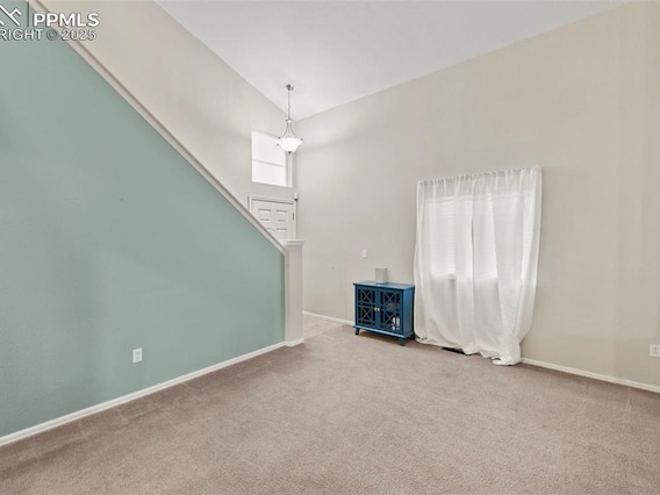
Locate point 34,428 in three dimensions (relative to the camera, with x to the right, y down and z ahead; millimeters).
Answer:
(-2027, 1236, 2231)

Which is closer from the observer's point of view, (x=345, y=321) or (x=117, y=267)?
(x=117, y=267)

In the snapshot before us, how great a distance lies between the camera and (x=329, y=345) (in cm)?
414

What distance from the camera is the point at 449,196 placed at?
13.4 feet

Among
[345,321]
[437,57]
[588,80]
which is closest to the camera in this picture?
[588,80]

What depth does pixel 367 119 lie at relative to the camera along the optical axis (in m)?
4.93

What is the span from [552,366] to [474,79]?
3.29m

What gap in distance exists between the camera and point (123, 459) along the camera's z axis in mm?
1977

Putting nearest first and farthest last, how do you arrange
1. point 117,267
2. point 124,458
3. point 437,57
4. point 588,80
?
point 124,458 < point 117,267 < point 588,80 < point 437,57

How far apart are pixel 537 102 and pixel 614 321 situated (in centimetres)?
229

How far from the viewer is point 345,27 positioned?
3812 millimetres

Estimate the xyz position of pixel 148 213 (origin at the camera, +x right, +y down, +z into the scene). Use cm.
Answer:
(-157, -29, 282)

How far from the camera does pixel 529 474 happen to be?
1888mm

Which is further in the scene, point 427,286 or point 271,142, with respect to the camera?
point 271,142

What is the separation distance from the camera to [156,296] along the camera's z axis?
287 cm

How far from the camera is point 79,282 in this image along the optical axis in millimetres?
2435

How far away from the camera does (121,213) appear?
2.66m

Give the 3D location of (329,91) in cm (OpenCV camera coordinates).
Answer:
(-2, -236, 498)

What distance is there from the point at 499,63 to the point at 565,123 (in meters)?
1.03

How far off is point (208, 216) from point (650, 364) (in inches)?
167

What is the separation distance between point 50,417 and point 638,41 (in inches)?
223

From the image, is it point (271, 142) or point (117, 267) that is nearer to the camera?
point (117, 267)

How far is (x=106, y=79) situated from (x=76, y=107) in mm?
329
